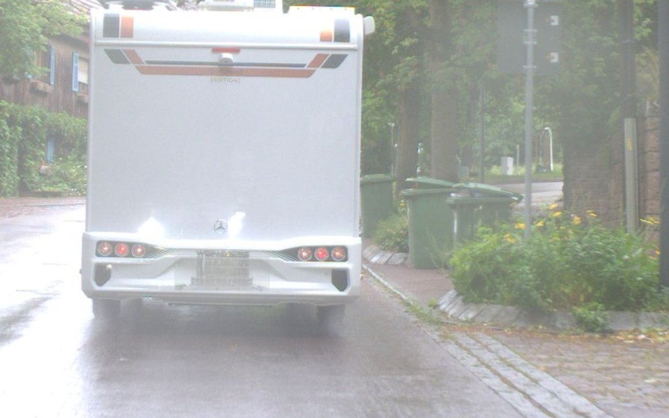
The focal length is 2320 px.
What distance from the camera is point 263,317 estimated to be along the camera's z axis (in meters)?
18.0

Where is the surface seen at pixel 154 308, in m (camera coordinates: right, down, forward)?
(-1.41, 0.78, 18.11)

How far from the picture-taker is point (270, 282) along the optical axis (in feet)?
59.4

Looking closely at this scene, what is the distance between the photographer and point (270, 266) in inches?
715

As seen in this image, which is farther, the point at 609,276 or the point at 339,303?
the point at 609,276

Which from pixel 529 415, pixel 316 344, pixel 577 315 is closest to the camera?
pixel 529 415

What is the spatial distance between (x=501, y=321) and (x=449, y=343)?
1.75 metres

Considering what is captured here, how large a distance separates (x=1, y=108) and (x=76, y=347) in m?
44.4

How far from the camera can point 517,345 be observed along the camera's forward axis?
1847cm

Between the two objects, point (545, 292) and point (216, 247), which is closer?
point (216, 247)

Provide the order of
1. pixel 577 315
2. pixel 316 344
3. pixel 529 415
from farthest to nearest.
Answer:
pixel 577 315 → pixel 316 344 → pixel 529 415

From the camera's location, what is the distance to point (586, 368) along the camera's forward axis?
55.2ft

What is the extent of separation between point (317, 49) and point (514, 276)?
3.48 meters

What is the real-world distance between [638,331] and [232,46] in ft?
13.8

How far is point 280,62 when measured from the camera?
1817cm

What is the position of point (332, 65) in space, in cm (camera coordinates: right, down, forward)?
(-2, -111, 1810)

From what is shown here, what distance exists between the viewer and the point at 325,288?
59.5 ft

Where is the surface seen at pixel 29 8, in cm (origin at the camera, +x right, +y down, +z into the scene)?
(-714, -466, 5406)

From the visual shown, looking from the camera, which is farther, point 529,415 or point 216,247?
point 216,247

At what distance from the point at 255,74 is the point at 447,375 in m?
3.37

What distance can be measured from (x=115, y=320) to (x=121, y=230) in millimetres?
854

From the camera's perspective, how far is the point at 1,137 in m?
61.8

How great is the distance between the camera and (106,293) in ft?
59.3
